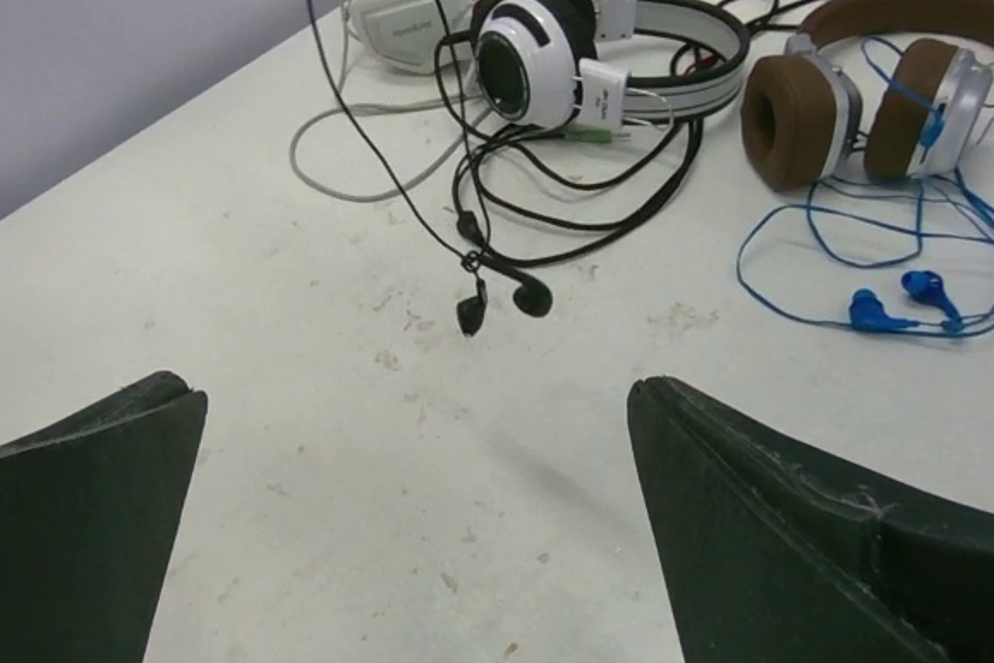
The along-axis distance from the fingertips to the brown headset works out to 27.3 centimetres.
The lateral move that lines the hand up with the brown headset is 21.7 centimetres right.
